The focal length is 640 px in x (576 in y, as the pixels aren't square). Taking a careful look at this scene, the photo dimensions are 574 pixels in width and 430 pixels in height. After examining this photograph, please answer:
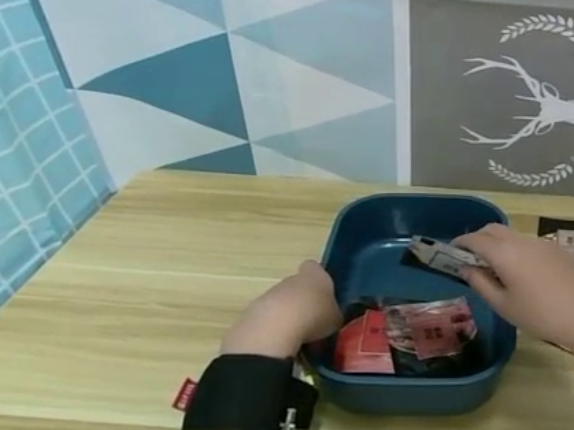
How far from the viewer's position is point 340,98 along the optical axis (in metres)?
0.70

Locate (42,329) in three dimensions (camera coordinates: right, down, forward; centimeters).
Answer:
(-20.1, 10.8, 65.9)

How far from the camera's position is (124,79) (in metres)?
0.75

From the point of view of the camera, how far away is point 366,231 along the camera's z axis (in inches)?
24.65

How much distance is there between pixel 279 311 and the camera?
17.17 inches

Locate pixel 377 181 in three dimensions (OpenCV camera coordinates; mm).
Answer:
(105, -43, 769)

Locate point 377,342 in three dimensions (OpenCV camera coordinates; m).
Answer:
(0.076, 0.120, 0.553)

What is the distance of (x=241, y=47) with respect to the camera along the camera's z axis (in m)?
0.69

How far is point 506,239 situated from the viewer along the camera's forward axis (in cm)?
41.3

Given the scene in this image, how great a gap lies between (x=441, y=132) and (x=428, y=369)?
299 mm

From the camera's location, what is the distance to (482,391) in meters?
0.48

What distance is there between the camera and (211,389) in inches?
16.55

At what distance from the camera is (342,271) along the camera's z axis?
62.3 centimetres

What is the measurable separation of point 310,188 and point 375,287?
199 mm
